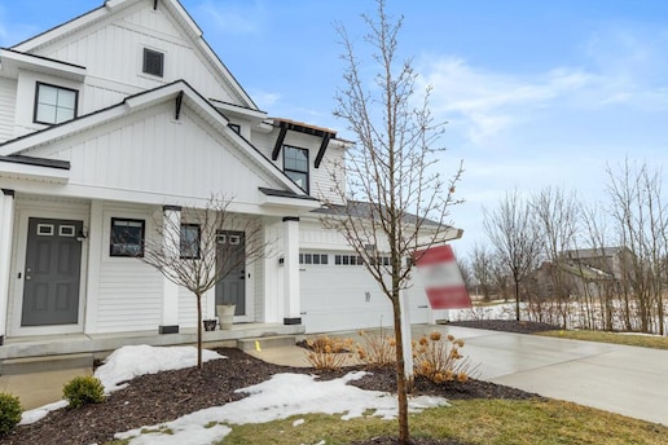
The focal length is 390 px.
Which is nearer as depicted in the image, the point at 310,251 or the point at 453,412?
the point at 453,412

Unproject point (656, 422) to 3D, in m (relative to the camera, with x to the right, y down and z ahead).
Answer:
(3.37, 2.09, 4.07)

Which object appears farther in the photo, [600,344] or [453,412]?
[600,344]

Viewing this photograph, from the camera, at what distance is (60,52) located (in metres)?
9.02

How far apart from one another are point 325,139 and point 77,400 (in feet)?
31.2

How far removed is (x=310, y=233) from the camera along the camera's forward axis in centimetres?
1073

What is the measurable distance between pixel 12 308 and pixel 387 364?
7218mm

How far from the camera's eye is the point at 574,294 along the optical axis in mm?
15081

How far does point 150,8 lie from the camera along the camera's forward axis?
402 inches

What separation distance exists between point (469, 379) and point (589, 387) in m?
1.64

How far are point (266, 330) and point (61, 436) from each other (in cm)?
502

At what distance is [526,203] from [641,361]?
8089 mm

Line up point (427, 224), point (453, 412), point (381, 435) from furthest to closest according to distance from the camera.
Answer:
point (427, 224) → point (453, 412) → point (381, 435)

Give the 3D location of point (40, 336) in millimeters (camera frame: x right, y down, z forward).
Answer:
(-5595, 2188, 7411)

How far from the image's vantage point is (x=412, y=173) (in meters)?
3.61

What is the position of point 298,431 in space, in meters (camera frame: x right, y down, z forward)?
(-0.35, 2.03, 3.76)

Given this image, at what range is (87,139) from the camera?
24.2ft

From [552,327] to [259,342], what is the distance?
29.2 feet

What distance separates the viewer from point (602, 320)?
42.5 feet

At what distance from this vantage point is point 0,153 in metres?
6.57

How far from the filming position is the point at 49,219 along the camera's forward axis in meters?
8.18

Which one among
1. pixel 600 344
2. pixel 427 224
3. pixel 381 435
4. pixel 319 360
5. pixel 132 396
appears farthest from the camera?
pixel 427 224

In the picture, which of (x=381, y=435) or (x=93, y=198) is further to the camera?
(x=93, y=198)
